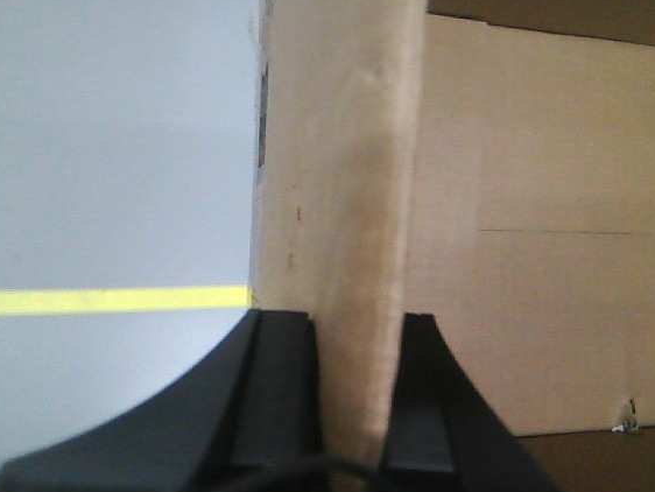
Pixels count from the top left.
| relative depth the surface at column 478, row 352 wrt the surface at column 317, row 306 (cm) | 25.5 |
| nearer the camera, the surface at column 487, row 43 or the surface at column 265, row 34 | surface at column 265, row 34 |
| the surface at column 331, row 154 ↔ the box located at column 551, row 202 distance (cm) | 30.9 |
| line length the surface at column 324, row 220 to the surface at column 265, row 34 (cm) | 21.1 |
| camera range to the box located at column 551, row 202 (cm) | 36.8 |
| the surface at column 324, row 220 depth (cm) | 9.8 |
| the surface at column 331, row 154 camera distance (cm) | 9.5 |
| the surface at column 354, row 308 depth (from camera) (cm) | 8.1 |
